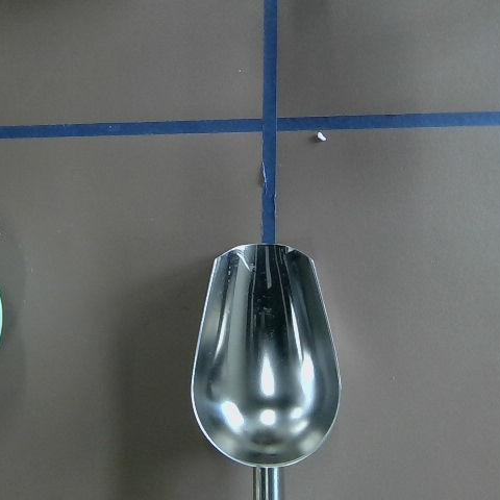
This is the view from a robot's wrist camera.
- object width the scoop: 9.6 cm
- max dimension of the scoop: 14.9 cm
